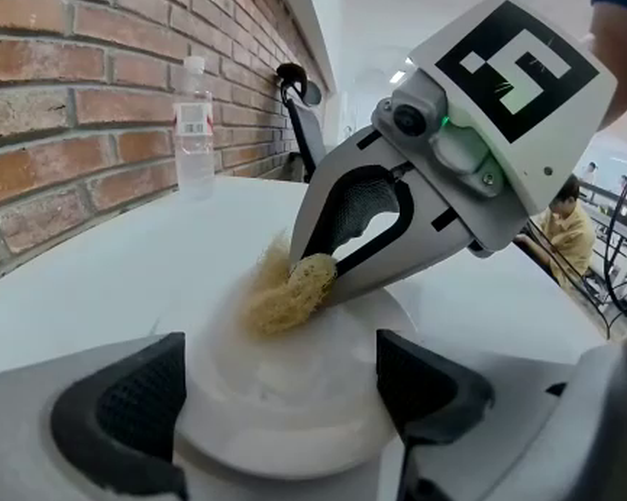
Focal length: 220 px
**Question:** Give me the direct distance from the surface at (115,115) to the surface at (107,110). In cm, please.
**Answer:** 1.3 cm

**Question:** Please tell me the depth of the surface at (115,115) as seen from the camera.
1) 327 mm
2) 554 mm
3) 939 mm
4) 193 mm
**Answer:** 4

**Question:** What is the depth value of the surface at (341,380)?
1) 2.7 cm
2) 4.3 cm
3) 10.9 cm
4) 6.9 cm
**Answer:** 3

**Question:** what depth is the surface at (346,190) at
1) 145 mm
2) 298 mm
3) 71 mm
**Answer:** 1

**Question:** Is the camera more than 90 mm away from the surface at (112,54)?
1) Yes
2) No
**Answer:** 1

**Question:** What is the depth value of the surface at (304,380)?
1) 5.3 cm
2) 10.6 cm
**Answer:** 2

